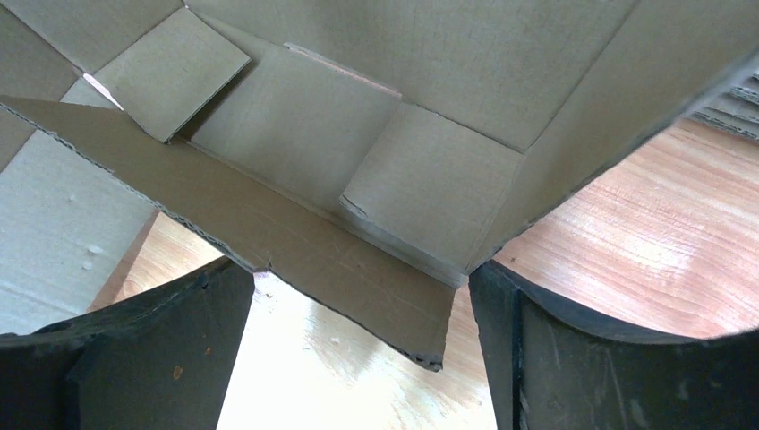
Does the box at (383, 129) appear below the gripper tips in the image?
No
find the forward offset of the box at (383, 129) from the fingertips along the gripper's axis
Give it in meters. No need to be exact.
Around 0.05 metres
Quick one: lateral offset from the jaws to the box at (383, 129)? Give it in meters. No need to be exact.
0.01 metres right
